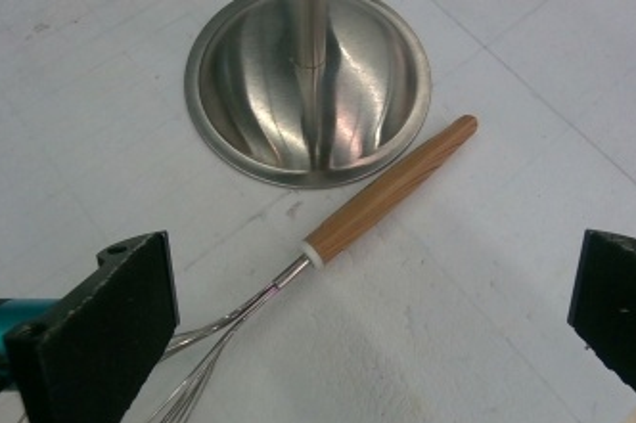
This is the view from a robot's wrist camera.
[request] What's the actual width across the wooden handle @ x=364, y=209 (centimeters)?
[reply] Around 1.6 cm
